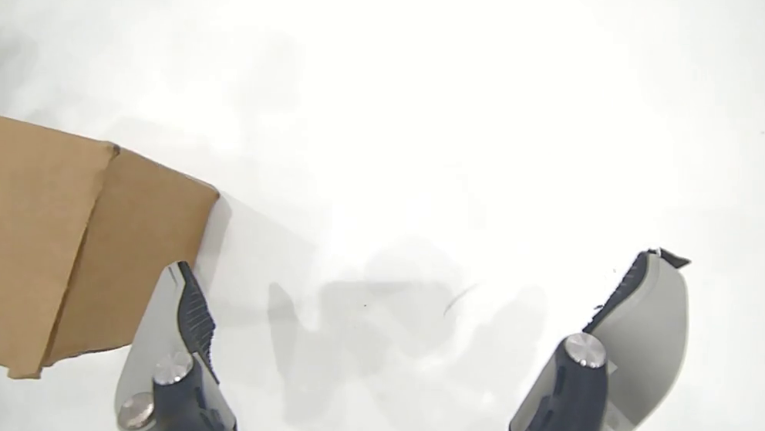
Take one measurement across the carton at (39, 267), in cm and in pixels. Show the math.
True size: about 8.3 cm
Edges: (13, 378), (72, 134)
Size in the image = sqrt((72 - 13)^2 + (378 - 134)^2) = 251 px
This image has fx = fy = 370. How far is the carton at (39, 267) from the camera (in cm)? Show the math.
Depth = focal length * true size / size in the image = 370 * 8.3 / 251 = 12.2 cm
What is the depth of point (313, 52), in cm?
20.6
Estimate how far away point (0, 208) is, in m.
0.12
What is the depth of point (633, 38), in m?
0.20
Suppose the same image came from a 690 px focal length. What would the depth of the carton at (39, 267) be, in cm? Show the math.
Depth = focal length * true size / size in the image = 690 * 8.3 / 251 = 22.8 cm
